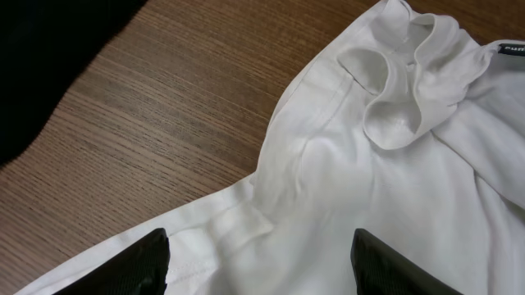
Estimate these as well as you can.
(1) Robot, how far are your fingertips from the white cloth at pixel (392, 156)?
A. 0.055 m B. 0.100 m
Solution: B. 0.100 m
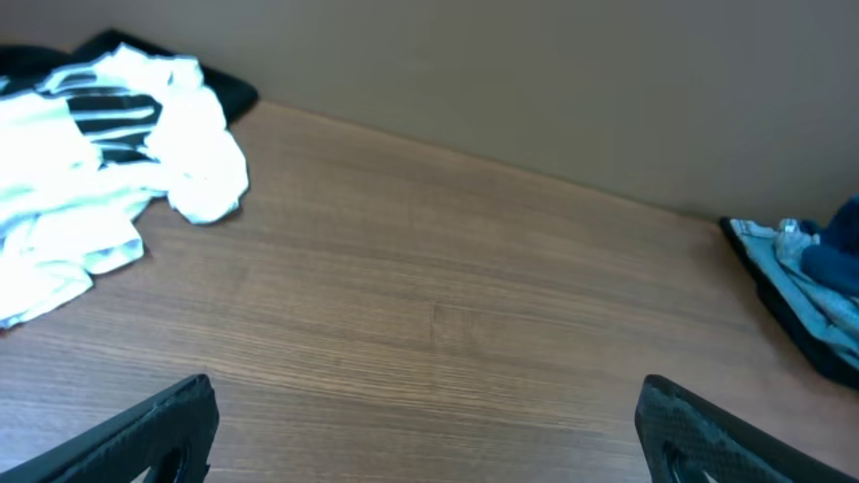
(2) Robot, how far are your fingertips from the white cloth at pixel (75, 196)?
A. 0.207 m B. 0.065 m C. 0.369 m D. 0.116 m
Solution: C. 0.369 m
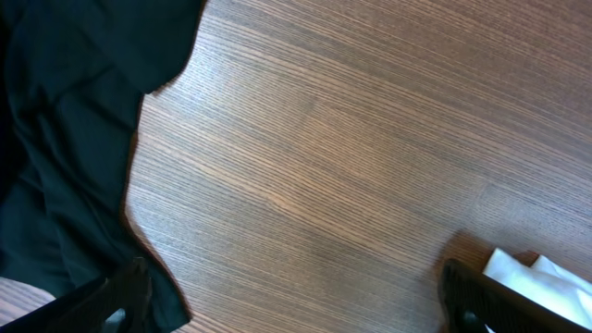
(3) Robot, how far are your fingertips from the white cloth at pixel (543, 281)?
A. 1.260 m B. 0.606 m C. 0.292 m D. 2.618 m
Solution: C. 0.292 m
